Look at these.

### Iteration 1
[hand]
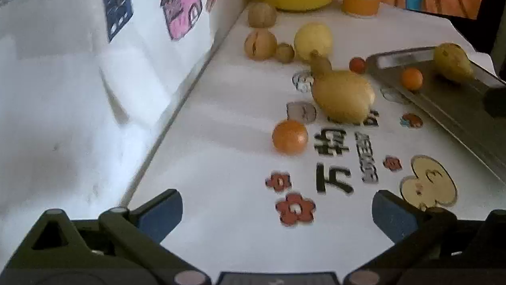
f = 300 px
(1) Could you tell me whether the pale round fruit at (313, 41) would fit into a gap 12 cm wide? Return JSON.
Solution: {"value": true}

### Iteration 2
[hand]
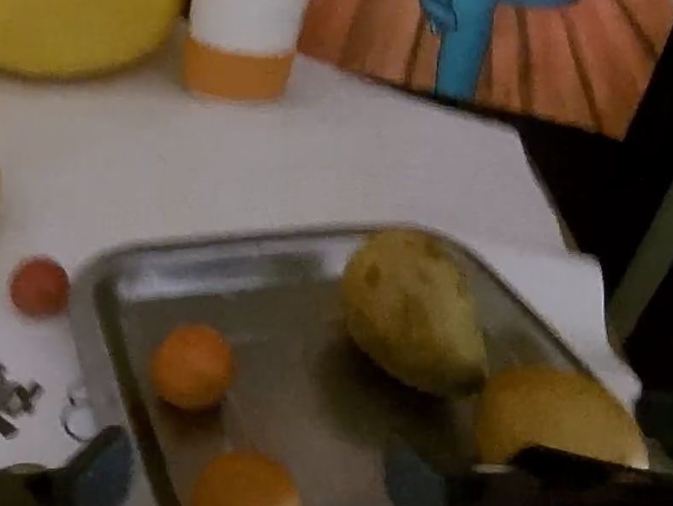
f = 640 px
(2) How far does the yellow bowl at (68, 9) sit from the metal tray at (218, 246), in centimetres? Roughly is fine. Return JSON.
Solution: {"value_cm": 20}
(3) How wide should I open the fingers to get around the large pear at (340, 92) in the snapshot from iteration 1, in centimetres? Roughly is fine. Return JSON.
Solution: {"value_cm": 6}
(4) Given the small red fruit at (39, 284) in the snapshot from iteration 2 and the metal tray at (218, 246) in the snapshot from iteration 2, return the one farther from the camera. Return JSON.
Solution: {"value": "metal tray"}
